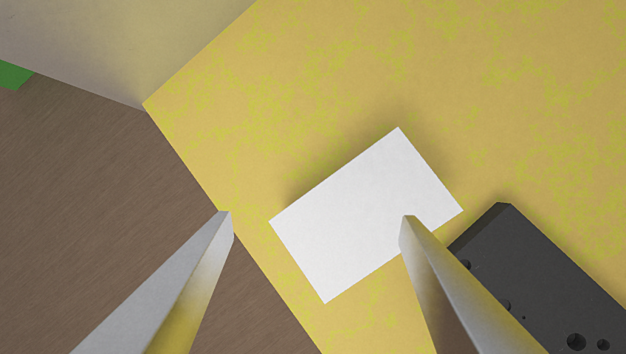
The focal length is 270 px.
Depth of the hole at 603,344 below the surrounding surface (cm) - 1 cm
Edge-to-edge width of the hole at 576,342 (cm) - 2 cm
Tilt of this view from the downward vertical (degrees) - 8 deg
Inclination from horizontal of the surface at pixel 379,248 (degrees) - 0 deg
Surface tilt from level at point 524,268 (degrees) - 0 deg
